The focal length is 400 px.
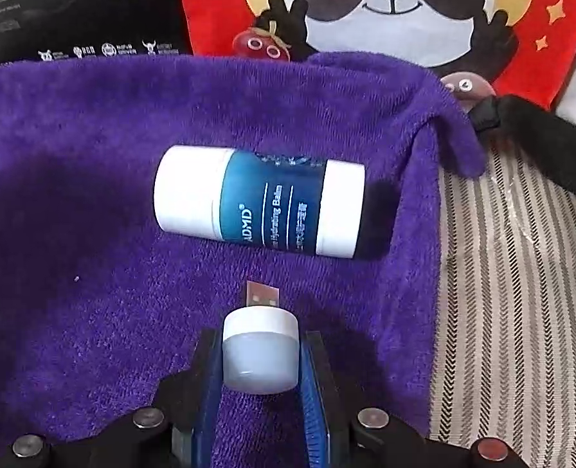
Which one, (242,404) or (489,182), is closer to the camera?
(242,404)

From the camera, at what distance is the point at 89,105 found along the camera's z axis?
0.669ft

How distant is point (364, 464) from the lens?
0.228ft

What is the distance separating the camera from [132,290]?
147mm

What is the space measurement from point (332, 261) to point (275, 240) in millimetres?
27

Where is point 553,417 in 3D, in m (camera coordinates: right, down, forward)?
(0.106, 0.071, 0.118)

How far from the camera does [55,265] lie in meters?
0.15

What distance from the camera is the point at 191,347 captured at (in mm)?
134

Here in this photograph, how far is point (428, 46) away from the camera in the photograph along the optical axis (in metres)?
0.18

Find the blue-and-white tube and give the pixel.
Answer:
(260,209)

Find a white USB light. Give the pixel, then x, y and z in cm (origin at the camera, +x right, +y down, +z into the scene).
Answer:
[260, 349], at (-0.8, 3.3, 10.9)

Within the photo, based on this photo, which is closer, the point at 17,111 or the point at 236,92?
the point at 236,92

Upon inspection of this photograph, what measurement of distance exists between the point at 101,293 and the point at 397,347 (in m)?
0.11

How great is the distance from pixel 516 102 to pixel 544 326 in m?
0.12

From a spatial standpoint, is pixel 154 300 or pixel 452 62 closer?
pixel 154 300

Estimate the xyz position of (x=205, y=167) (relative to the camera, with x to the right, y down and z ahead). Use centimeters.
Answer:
(-2.9, -2.4, 13.6)

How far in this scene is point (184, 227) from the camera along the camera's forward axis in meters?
0.14

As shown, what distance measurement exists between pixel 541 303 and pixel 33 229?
24.0 centimetres

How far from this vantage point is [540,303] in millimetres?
147
